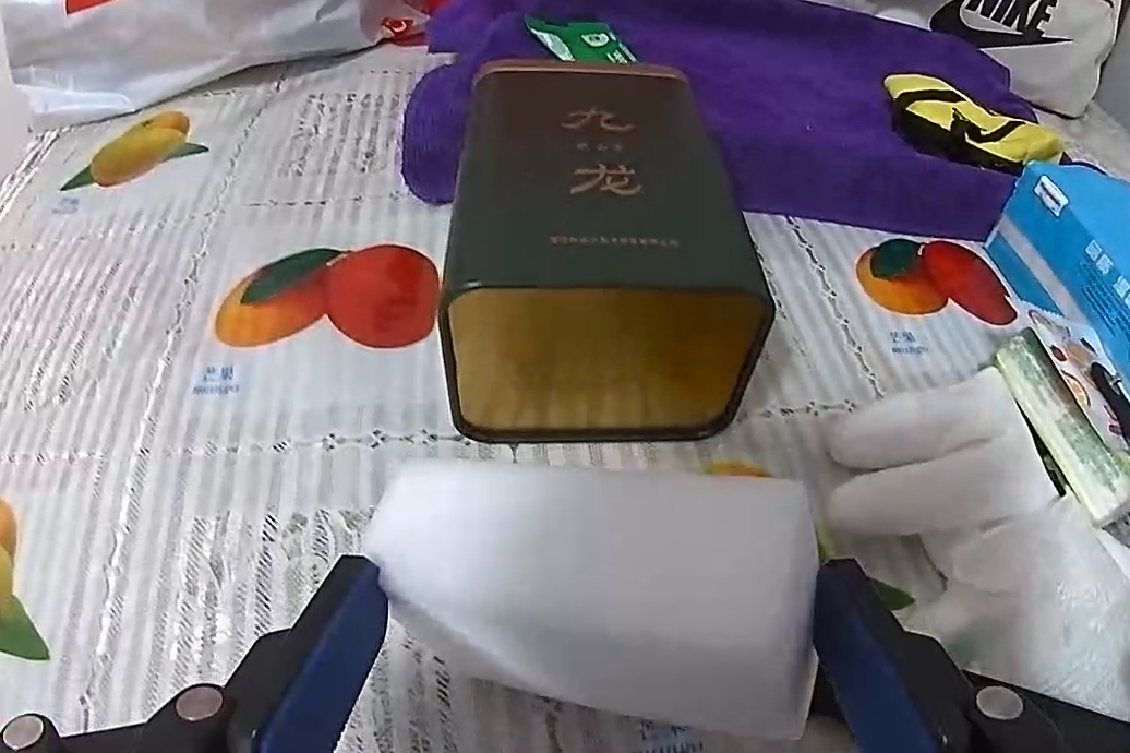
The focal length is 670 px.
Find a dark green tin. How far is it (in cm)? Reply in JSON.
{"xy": [601, 242], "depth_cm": 15.6}
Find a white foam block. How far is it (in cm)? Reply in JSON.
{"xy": [597, 594], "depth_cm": 10.6}
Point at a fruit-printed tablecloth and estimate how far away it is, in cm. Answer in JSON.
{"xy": [175, 463], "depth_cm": 17.5}
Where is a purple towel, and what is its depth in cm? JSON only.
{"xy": [781, 112], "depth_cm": 33.4}
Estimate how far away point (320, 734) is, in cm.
7.9
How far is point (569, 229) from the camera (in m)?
0.158
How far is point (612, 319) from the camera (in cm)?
15.6
